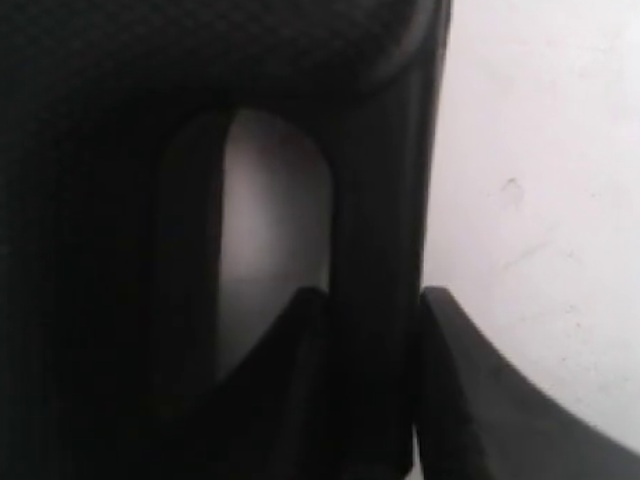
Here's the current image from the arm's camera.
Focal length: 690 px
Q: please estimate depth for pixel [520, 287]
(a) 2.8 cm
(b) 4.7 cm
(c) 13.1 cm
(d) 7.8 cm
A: (c)
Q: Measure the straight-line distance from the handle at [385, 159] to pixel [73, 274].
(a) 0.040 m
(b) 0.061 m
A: (a)
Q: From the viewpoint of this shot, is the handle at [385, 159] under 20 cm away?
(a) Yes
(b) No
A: (a)
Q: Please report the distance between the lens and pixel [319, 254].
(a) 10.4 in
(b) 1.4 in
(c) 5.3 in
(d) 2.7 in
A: (c)
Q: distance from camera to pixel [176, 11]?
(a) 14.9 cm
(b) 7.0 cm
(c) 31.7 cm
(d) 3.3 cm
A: (b)
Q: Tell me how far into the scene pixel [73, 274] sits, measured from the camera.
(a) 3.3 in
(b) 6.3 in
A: (a)
